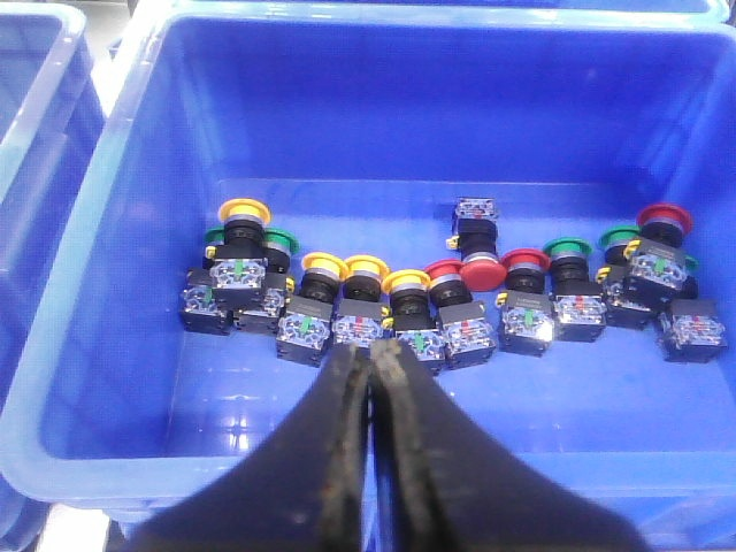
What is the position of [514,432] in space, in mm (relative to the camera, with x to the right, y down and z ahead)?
(99, 125, 387)

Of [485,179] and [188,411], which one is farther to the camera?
[485,179]

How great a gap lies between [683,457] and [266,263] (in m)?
0.277

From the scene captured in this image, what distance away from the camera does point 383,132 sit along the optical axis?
0.477m

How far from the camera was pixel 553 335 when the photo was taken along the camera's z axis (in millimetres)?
426

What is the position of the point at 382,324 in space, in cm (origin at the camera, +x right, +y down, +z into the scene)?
(1.0, 5.4, 40.6)

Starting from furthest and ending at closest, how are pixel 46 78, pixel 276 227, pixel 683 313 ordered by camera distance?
pixel 276 227, pixel 683 313, pixel 46 78

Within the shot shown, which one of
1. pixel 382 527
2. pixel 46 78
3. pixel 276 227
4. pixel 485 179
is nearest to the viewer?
pixel 382 527

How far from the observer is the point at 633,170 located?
519 millimetres

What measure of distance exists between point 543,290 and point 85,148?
345 millimetres

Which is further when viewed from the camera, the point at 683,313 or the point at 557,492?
the point at 683,313

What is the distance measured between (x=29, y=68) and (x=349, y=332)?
30.6 cm

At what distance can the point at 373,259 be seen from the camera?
432 mm

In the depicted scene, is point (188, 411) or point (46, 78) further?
point (188, 411)

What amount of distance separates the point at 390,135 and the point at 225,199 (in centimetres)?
15.6

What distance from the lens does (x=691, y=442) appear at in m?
0.386

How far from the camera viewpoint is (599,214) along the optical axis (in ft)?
1.677

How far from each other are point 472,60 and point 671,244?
20.2 cm

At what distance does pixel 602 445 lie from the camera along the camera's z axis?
0.384 metres

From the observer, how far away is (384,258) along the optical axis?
0.472 metres

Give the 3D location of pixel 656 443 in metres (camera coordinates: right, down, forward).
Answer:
(0.194, 0.131, 0.385)

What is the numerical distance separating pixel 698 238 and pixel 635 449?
0.175 meters

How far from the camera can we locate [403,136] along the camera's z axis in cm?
48.1
